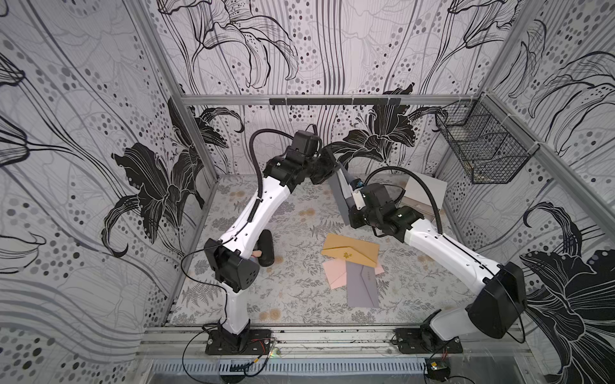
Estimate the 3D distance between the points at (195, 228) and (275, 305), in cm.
54.5
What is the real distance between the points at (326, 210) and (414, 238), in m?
0.591
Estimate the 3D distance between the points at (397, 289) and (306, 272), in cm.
34.3
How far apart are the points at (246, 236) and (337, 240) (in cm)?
57.9
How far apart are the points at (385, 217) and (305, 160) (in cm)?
25.6
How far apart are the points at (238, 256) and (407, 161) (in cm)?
102.8
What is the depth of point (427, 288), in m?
0.861
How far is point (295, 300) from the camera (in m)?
0.839
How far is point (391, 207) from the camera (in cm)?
62.1
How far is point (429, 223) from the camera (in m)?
0.548
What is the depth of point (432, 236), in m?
0.516
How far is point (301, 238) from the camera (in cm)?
100.7
